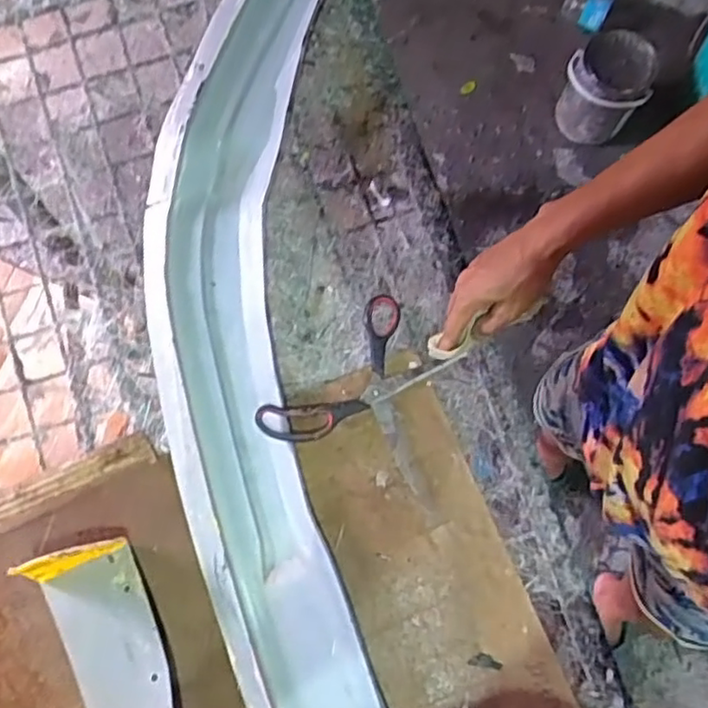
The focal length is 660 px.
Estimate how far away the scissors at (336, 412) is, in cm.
71.6
